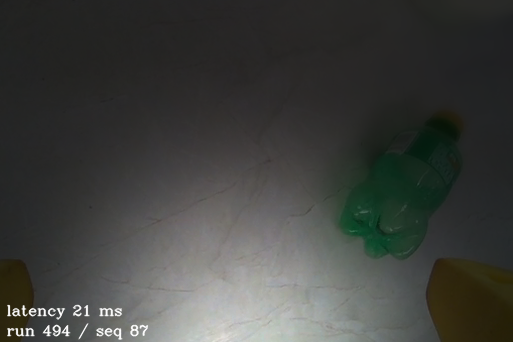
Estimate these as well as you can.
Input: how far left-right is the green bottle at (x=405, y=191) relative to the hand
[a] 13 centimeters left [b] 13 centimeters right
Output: [b] 13 centimeters right
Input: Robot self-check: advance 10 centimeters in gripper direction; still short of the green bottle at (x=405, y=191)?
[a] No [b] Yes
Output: [b] Yes
